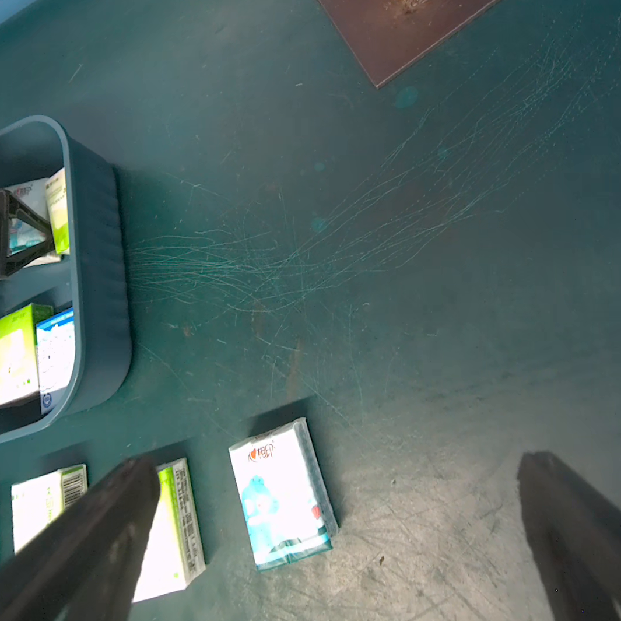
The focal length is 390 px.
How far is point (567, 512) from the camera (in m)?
0.078
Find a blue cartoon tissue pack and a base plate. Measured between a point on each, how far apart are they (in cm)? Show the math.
Blue cartoon tissue pack: at (288, 512), depth ≈ 25.9 cm
Base plate: at (389, 28), depth ≈ 33.3 cm
Gap in the image plane ≈ 34.7 cm
Depth gap = 33.3 - 25.9 = 7.4 cm
Distance = √(gap in the image plane² + depth gap²) = √(34.7² + 7.4²) = 35.5 cm
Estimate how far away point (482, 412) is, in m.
0.261
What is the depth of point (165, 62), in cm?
40.0
